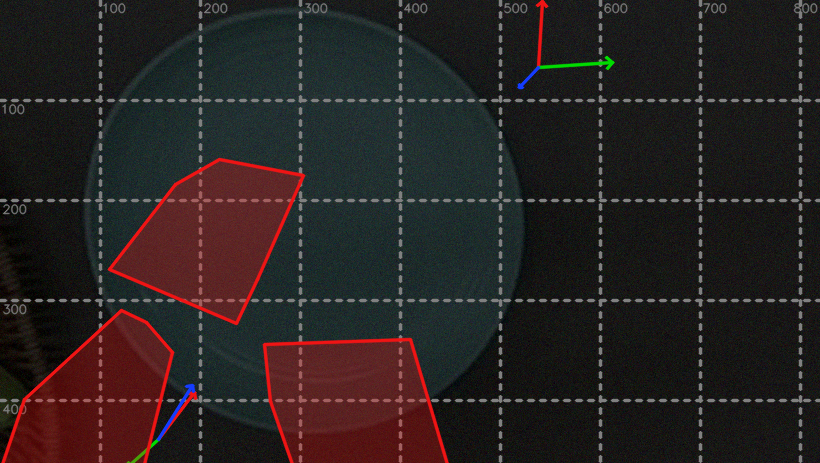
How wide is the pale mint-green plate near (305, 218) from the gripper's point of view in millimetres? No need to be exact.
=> about 198 millimeters
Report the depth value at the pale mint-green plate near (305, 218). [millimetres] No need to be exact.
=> about 533 millimeters
